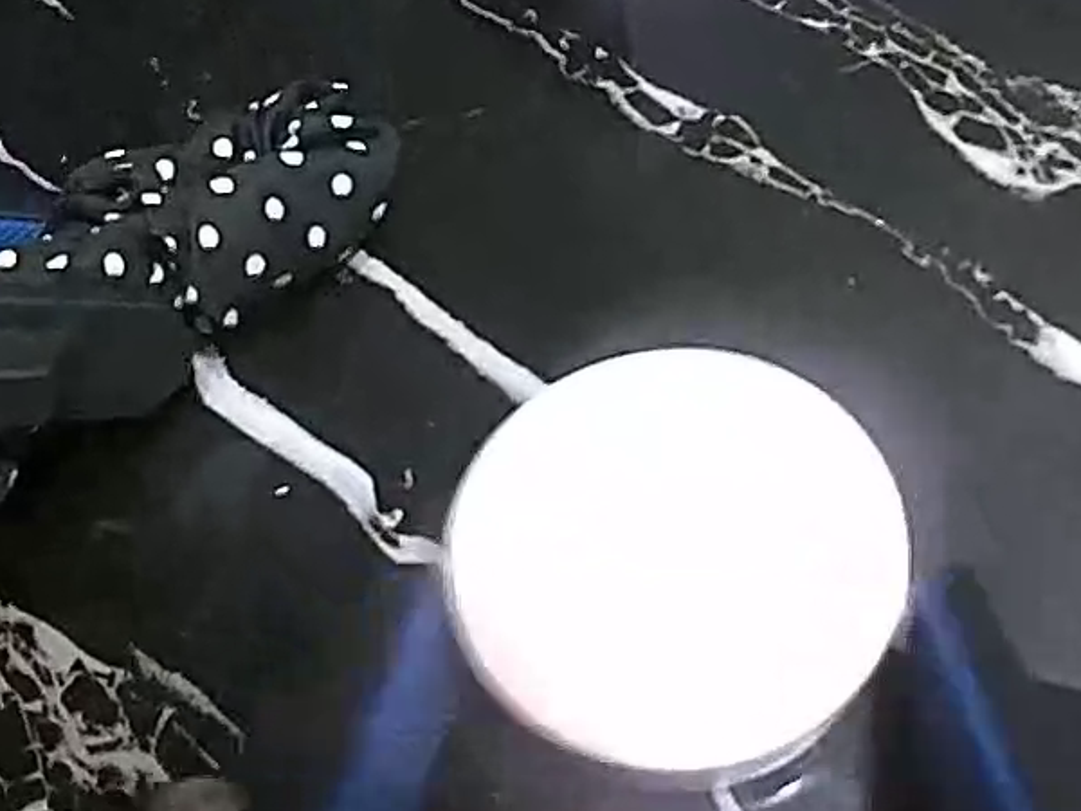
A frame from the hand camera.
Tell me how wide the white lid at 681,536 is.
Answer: Edge to edge, the white lid at 681,536 spans 50mm.
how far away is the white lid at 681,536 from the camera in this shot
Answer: In camera coordinates, the white lid at 681,536 has a depth of 118mm.
